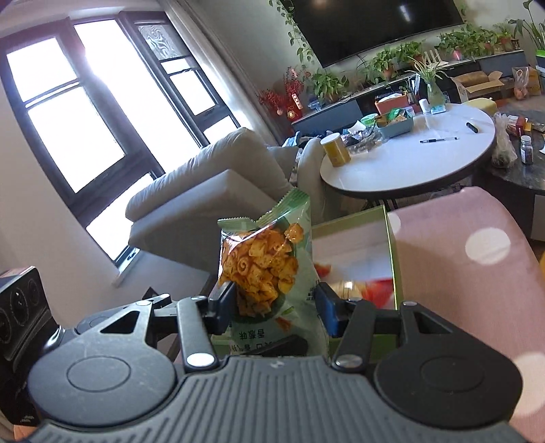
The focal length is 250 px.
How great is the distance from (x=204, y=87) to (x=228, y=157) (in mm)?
1920

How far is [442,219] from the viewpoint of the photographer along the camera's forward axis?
33.3 centimetres

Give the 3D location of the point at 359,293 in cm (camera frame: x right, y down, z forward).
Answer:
(9.0, 7.2, 25.3)

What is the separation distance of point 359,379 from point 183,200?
66.7 cm

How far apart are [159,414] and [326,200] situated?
944 mm

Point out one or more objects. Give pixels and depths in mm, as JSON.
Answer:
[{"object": "box", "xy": [392, 245], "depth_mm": 283}]

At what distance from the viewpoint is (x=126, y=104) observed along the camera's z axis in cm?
136.9

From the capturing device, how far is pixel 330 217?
3.094ft

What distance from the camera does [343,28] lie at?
1705 millimetres

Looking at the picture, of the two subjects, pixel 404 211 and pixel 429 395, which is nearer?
pixel 429 395

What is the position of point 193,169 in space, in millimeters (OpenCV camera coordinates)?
(-228, -161, 672)

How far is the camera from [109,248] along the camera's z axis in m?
1.099

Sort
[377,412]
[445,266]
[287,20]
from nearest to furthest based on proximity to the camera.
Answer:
[377,412] < [445,266] < [287,20]

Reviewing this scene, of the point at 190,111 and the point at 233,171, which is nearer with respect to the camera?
the point at 233,171

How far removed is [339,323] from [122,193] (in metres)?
1.430

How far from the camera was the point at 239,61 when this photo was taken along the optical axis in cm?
215.0

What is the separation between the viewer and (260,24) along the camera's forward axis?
1853 millimetres

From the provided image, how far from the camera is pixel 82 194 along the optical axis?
0.984 m
